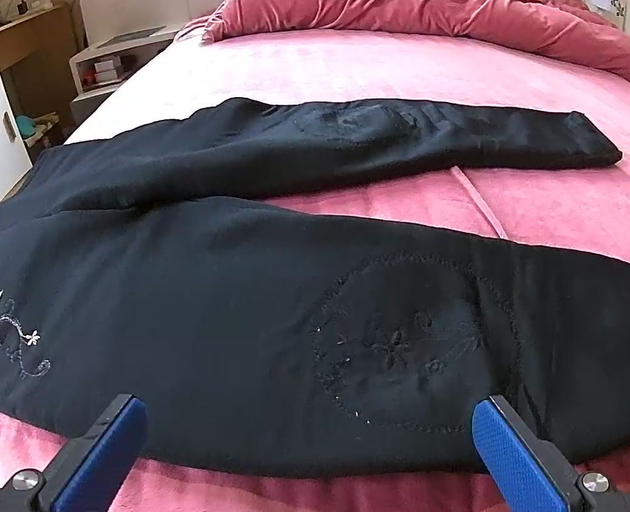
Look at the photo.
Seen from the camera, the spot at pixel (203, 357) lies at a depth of 22.6 cm.
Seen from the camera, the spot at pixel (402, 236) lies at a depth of 28.6 cm.
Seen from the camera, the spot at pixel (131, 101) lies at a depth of 63.3 cm.
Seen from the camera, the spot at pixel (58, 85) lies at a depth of 158.9 cm.
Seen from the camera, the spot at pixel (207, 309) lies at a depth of 25.0 cm.
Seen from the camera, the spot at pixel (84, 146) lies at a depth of 46.4 cm.
